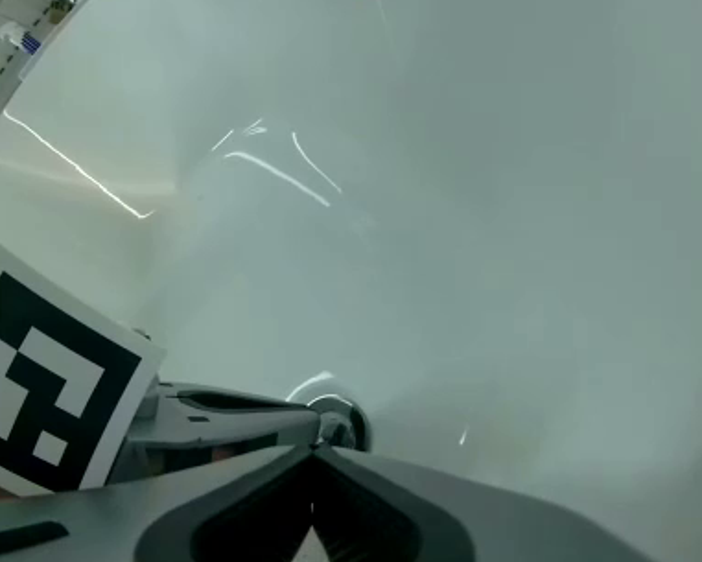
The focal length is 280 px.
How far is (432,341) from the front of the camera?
0.188 m

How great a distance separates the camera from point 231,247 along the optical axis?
0.359 metres

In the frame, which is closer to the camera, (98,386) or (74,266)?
(98,386)

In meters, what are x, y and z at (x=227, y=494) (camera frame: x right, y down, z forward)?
(-0.031, 0.057, 0.056)

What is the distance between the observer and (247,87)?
1.475 feet

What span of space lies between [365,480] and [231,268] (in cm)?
32.3

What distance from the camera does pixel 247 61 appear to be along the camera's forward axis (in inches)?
15.21

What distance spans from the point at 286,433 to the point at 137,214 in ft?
2.153

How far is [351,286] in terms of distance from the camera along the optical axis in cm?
23.6

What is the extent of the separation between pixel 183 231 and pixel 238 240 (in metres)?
0.198

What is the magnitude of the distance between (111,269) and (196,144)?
35.1 cm

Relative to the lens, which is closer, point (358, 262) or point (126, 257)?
point (358, 262)

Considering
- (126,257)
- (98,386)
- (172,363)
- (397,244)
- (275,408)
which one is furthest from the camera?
(126,257)

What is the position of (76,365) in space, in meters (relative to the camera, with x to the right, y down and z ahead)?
(-0.079, 0.023, 0.055)

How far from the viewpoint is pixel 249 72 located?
408 millimetres

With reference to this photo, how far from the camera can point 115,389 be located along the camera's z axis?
6.2 cm

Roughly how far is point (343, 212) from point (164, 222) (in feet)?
1.564

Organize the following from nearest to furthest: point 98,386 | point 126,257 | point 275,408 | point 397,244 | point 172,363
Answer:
point 98,386 < point 275,408 < point 397,244 < point 172,363 < point 126,257

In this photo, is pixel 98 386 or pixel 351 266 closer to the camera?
pixel 98 386

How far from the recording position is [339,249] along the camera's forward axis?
0.256 m

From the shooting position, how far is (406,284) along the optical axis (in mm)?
211

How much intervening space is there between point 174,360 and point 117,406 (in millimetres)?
306

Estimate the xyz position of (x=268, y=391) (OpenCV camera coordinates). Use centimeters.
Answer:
(-7.5, 10.2, 23.6)
